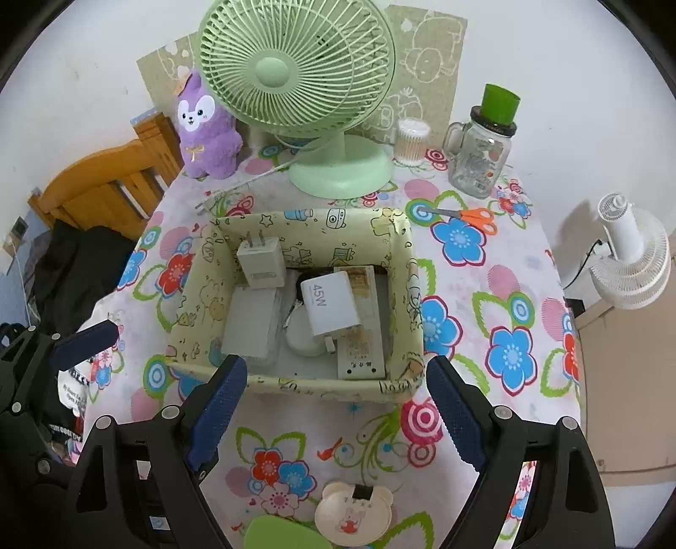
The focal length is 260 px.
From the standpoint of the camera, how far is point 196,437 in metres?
0.066

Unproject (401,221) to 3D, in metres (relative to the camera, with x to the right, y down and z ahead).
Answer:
(0.058, -0.060, 0.222)

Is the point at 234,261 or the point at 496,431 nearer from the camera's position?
the point at 496,431

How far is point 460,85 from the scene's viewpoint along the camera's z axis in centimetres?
30.7

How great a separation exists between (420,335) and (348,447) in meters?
0.140

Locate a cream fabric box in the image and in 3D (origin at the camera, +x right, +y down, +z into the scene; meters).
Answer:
(317, 387), at (-0.012, 0.062, 0.157)

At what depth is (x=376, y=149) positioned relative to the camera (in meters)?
0.395

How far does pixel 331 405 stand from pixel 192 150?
17.96 inches

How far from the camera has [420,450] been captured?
21.3 centimetres

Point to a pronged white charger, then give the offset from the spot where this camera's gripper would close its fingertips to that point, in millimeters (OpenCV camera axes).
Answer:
(262, 266), offset (-72, -58, 113)

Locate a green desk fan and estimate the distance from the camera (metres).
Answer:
(338, 169), 0.373 metres

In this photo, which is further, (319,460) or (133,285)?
(133,285)

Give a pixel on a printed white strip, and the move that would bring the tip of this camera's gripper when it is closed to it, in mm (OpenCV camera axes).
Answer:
[363,351], offset (25, 22, 109)

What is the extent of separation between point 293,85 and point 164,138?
390 millimetres

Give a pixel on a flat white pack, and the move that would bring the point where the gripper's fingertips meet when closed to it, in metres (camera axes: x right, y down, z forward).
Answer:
(252, 325), offset (-0.084, 0.000, 0.115)

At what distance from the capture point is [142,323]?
0.293 meters

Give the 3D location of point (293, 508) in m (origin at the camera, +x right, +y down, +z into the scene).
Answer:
(-0.043, 0.221, 0.190)

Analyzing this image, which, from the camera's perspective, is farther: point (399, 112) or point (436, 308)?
point (399, 112)

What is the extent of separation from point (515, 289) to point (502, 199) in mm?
184

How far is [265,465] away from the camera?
0.698 ft

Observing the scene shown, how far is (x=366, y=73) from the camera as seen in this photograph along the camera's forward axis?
6.86 inches

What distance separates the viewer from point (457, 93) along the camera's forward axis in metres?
0.324
